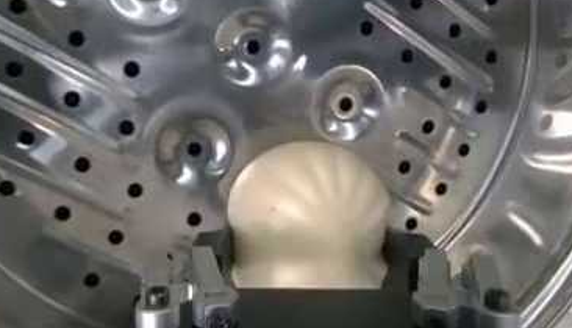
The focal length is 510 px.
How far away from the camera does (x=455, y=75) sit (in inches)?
9.64

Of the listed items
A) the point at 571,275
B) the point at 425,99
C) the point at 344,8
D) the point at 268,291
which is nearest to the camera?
the point at 268,291

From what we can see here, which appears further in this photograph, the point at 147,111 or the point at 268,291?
the point at 147,111

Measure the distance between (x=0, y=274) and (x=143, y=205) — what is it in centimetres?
6.3

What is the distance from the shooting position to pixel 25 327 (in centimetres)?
20.1

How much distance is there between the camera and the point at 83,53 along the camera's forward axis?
20.5 centimetres

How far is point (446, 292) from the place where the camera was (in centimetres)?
16.2

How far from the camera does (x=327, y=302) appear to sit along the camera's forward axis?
0.163 meters

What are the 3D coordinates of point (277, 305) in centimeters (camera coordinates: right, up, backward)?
(-0.3, -4.3, -16.1)

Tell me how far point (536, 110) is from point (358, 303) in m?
0.146

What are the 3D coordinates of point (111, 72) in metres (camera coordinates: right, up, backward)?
(-0.072, 0.038, -0.209)

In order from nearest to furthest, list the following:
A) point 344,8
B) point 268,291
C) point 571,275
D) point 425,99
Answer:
1. point 268,291
2. point 571,275
3. point 344,8
4. point 425,99

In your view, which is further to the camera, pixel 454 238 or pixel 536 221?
pixel 454 238

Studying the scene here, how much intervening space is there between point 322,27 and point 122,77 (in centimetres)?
8.9

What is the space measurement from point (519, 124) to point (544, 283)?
85 mm

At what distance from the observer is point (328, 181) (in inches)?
8.99

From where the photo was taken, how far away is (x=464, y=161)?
0.844 feet

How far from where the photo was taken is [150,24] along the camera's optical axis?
20.7 centimetres

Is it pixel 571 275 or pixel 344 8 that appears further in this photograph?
pixel 344 8

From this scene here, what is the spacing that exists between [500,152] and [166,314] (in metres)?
0.187

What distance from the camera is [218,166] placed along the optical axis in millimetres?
229

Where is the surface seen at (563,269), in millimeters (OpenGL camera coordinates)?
(108, -41, -202)

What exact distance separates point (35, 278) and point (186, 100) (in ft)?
0.327
